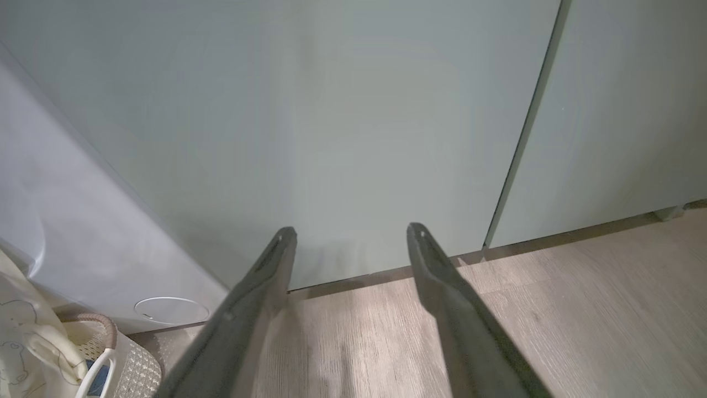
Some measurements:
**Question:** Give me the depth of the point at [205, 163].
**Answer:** 25.5 cm

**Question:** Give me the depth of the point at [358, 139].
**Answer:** 26.5 cm

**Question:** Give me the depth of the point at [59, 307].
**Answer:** 39.2 cm

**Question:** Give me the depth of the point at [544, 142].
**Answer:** 30.7 cm

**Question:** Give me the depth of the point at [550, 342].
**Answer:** 41.8 cm

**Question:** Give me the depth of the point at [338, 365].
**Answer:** 43.8 cm

